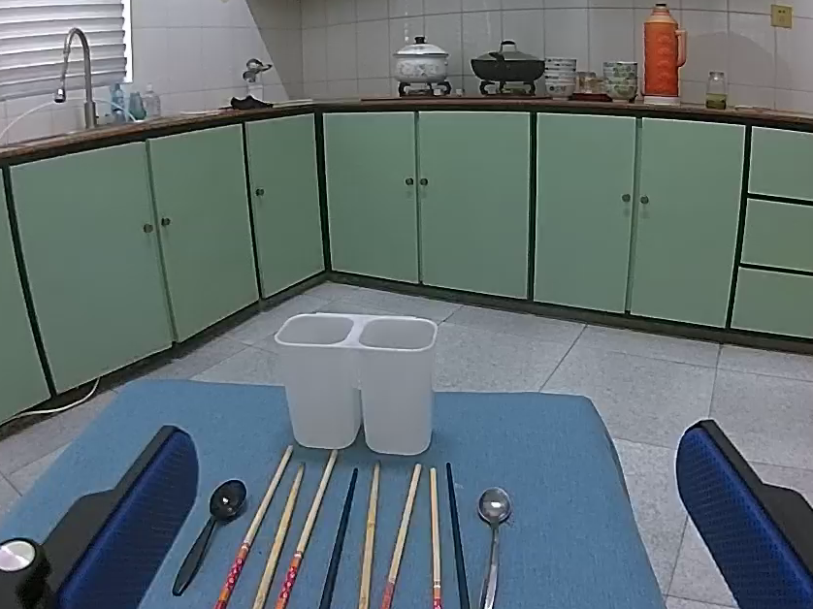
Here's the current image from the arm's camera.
- Suppose a coordinate system puts the black spoon at (229, 496) at a higher x than the orange flask. Toward which image side, left or right, does x increase?
- Left.
- If a flashlight at the sink tap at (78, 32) were aimed straight at the metal spoon at (493, 504), which way across the photo would its beam point, left or right?
- Right.
- After spinning the image half a turn, is the orange flask on the right-hand side?
- No.
- In image coordinates where y increases downward, which object has the smaller y value: the black spoon at (229, 496) or the sink tap?
- The sink tap.
- Of the sink tap and the black spoon at (229, 496), how many sit further right in the photo than the black spoon at (229, 496): one or none?
- None.
- Pulled directly away from the camera, would the metal spoon at (493, 504) lead the way ahead of the orange flask?
- No.
